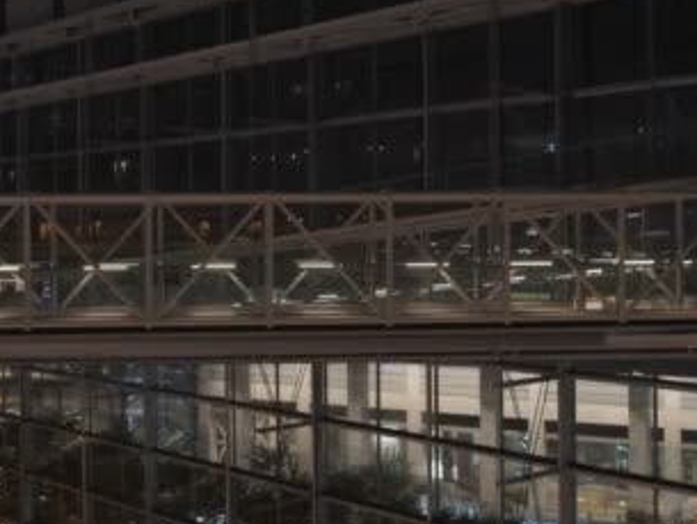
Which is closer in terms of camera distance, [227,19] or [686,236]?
[686,236]

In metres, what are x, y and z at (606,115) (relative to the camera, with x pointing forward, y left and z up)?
(17.53, -3.86, 2.19)

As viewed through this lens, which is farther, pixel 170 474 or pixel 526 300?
pixel 170 474

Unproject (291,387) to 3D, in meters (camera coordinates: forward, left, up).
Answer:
(19.82, 0.97, -2.12)

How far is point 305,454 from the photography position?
19381mm

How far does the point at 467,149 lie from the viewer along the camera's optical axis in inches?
748

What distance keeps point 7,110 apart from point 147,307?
18135 mm

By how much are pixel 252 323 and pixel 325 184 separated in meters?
8.66

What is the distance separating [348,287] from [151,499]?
1022cm

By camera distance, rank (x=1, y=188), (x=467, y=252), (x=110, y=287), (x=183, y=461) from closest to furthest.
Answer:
(x=110, y=287) < (x=467, y=252) < (x=183, y=461) < (x=1, y=188)

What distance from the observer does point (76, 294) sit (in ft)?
41.3

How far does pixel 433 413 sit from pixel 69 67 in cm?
1353

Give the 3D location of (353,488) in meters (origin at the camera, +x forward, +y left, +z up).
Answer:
(18.65, -0.07, -3.57)

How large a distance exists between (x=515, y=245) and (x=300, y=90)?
7.37 metres

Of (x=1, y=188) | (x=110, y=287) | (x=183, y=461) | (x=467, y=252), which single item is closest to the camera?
(x=110, y=287)

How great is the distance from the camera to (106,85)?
25.6 metres

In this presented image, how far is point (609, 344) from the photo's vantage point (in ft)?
42.2

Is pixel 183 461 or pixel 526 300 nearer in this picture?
pixel 526 300

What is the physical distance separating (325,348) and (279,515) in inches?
293

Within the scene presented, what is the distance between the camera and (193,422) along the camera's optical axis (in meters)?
21.3

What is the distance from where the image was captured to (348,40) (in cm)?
2065

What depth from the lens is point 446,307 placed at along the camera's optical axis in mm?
13035

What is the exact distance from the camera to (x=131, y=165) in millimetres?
25150
